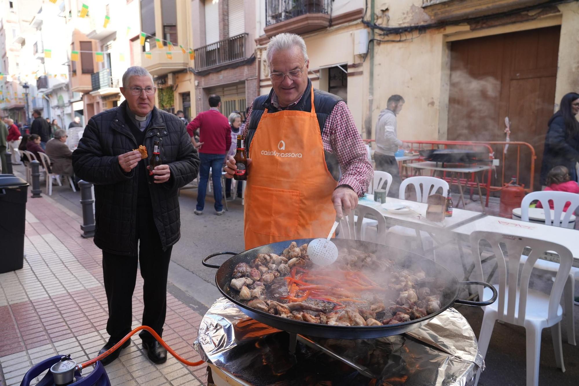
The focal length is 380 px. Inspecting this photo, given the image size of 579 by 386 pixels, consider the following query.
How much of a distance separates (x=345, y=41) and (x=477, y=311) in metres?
9.86

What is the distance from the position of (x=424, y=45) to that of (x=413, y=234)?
23.1ft

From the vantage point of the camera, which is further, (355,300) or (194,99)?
(194,99)

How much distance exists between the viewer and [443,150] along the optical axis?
6.96 m

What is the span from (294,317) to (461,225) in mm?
2785

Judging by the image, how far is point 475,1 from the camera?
8.38 m

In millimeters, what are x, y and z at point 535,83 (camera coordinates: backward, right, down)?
(-8383, 5408, -2413)

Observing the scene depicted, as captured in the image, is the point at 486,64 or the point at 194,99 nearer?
the point at 486,64

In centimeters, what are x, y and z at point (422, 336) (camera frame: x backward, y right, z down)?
(-175, 61, 66)

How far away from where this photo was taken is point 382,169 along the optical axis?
7578 mm

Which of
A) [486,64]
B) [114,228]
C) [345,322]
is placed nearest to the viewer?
[345,322]

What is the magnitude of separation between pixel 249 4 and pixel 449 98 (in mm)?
9319

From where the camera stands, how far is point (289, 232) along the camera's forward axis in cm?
247

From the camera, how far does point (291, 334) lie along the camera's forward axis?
5.36ft

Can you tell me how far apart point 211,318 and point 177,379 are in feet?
3.96

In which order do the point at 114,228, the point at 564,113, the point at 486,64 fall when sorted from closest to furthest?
the point at 114,228 → the point at 564,113 → the point at 486,64

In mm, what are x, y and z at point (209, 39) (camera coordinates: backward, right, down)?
(-17875, -3740, -7181)

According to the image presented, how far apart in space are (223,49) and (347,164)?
52.4 feet

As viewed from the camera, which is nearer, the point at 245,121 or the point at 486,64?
the point at 245,121

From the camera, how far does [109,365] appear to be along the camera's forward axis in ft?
9.64

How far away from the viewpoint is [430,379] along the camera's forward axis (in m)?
1.49

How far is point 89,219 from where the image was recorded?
6.38 metres

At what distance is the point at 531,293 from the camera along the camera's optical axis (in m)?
3.15
